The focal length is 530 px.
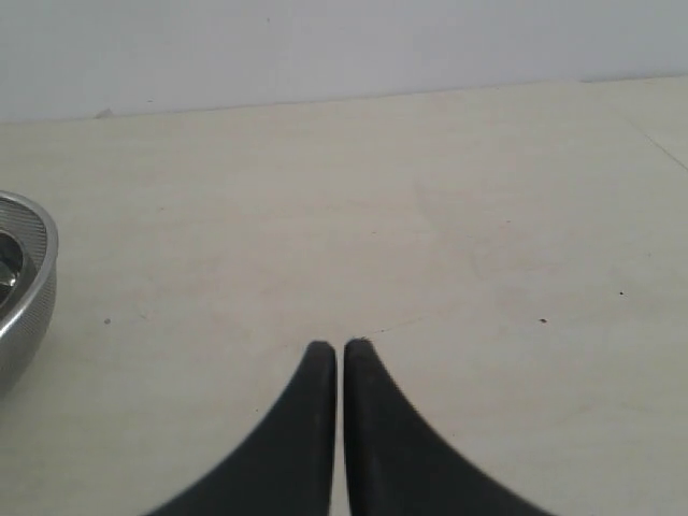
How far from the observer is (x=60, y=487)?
266 mm

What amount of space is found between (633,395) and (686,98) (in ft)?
1.560

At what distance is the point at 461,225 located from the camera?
43.6cm

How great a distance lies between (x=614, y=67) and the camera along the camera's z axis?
0.674m

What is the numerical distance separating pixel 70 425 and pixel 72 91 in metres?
0.461

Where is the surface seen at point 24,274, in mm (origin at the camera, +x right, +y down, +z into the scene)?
(-179, 21, 301)

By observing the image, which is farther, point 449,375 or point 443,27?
point 443,27

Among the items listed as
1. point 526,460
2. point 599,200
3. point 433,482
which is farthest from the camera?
point 599,200

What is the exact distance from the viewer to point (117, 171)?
535mm

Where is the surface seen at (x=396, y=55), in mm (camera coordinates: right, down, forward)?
(65, -217, 636)

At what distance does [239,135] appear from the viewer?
592mm

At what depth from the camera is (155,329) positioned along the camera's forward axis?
13.91 inches

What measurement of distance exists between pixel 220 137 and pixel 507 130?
314 mm

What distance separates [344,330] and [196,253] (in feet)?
0.482

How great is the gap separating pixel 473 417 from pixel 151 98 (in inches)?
21.01

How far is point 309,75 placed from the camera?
64.2cm

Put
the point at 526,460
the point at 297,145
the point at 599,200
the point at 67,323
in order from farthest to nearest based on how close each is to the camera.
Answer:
the point at 297,145 > the point at 599,200 > the point at 67,323 > the point at 526,460

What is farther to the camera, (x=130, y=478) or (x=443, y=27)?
(x=443, y=27)

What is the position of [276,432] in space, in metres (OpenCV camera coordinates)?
(-0.009, 0.028, 0.076)

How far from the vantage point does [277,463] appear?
69 millimetres

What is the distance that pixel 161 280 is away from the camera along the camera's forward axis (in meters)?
0.394

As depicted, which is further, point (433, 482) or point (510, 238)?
point (510, 238)

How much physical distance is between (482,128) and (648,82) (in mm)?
256
